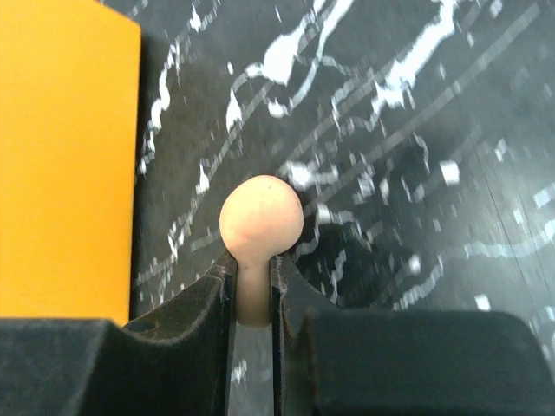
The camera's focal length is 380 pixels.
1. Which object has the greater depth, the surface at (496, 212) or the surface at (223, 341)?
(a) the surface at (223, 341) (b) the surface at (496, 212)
b
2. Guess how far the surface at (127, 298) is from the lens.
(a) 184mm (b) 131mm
a
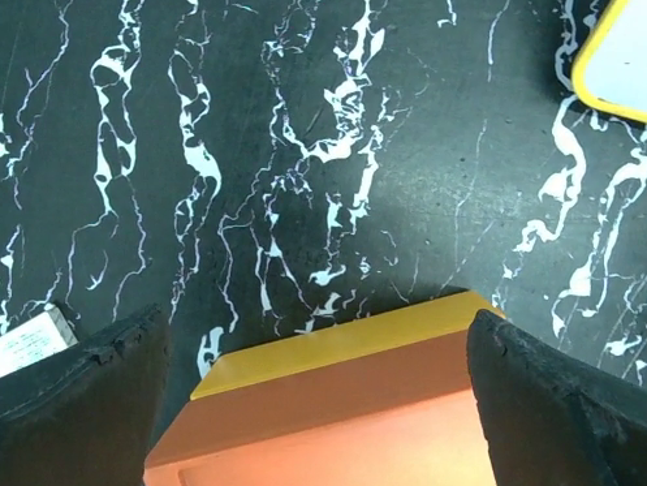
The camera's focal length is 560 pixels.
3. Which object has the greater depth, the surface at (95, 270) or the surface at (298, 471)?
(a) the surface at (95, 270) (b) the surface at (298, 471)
a
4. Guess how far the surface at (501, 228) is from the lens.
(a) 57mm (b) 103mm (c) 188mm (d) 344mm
d
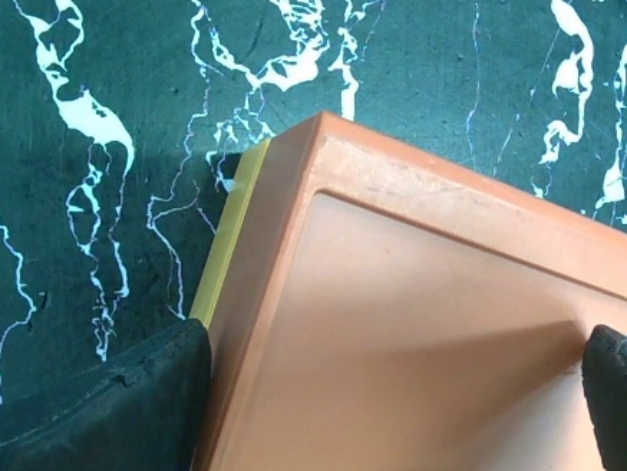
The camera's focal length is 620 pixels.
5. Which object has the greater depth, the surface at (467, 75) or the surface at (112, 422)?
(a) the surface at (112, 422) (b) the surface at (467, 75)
b
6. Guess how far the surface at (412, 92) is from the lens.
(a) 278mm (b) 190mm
a
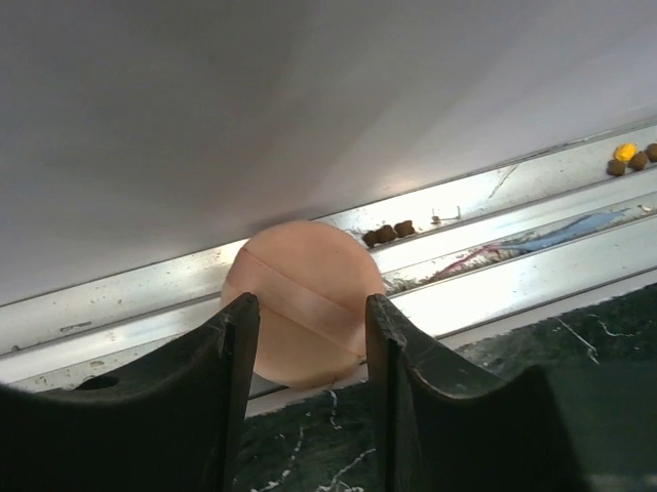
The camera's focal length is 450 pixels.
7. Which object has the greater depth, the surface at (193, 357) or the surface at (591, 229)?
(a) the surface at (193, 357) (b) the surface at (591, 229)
b
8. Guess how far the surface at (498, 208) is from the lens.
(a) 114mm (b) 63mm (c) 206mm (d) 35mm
c
